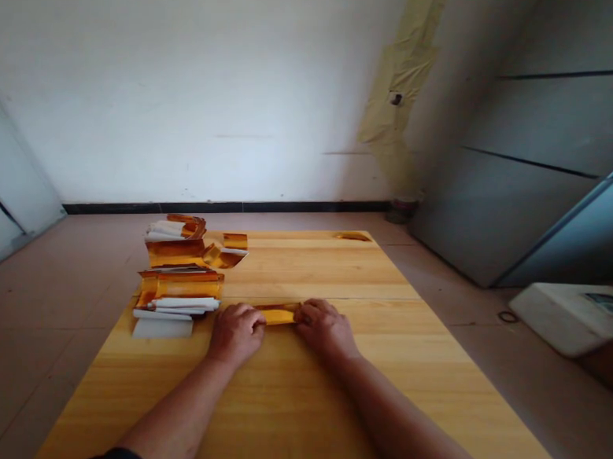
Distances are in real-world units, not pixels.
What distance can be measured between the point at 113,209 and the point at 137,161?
619mm

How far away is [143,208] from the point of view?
164.6 centimetres

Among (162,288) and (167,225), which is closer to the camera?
(162,288)

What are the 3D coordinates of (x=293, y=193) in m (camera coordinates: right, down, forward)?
(-0.101, -0.354, 1.829)

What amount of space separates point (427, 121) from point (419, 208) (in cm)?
68.2

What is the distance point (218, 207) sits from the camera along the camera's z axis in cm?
183.6

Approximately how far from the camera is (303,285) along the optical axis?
580 mm

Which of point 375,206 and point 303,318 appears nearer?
point 303,318

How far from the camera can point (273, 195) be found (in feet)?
5.948

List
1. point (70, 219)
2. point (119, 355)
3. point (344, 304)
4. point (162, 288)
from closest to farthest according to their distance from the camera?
point (119, 355) < point (162, 288) < point (344, 304) < point (70, 219)

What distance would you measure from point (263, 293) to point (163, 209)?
1.550 meters

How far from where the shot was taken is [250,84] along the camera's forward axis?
128.9cm

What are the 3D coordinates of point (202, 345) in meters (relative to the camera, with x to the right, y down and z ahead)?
(-0.176, 0.259, 0.415)

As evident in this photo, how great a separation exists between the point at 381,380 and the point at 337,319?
108 millimetres

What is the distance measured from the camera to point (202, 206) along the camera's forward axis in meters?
1.790

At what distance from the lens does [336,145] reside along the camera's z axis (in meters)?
1.650

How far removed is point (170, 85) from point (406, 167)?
1.563m

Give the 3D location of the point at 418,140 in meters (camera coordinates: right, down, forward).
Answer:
(0.646, -0.706, 1.595)

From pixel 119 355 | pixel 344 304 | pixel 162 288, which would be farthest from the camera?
pixel 344 304

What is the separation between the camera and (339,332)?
16.87 inches

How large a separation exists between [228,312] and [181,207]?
158.0 centimetres

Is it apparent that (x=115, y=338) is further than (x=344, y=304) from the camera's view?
No

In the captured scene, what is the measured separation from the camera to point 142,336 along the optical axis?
0.406m
